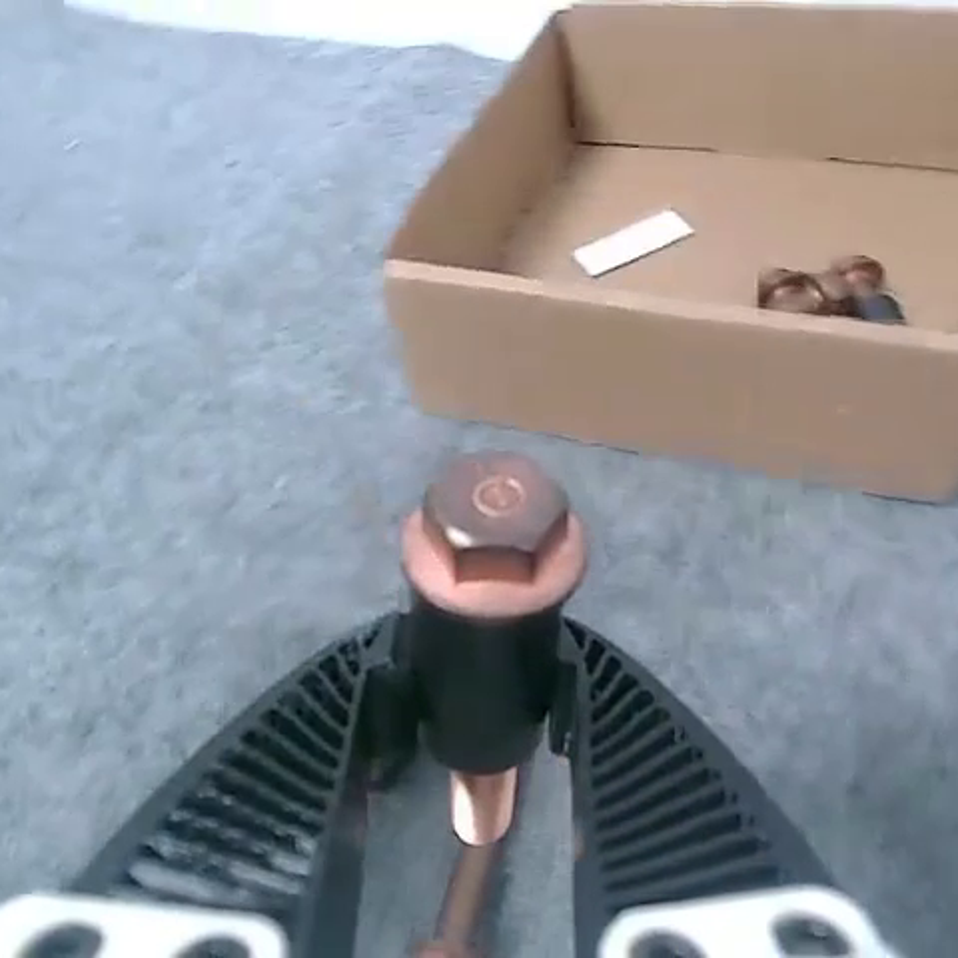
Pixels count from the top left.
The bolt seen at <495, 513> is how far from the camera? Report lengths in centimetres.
10.9 centimetres from the camera.

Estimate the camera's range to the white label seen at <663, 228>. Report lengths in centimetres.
Estimated at 38.3 centimetres.

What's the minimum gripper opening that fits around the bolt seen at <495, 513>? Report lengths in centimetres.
1.8 centimetres, roughly.

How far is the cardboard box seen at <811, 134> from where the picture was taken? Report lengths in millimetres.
Its depth is about 396 millimetres.

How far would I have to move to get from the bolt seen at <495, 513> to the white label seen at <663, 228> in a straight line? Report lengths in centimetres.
Roughly 30.2 centimetres in a straight line.

